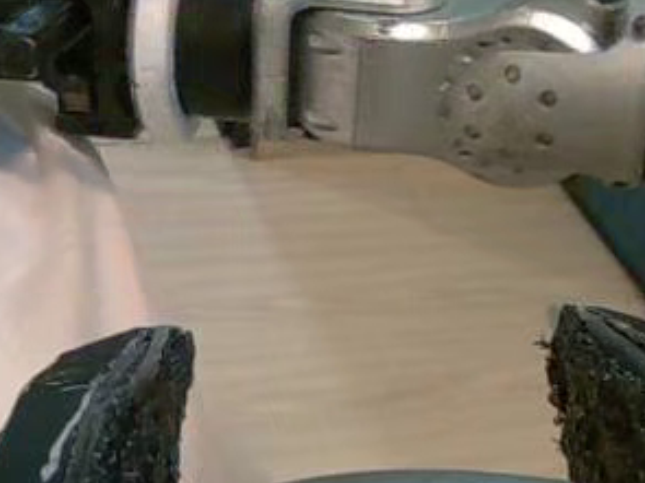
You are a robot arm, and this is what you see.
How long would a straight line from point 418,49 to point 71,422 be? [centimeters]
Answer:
Looks like 20.2 centimetres.
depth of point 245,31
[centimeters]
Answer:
27.2 centimetres from the camera.
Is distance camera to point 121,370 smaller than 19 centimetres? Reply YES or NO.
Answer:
YES
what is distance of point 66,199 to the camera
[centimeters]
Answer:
I'd say 27.4 centimetres.
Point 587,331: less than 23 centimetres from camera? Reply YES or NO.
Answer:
YES
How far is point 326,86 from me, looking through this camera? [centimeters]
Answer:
Roughly 27.6 centimetres from the viewpoint.
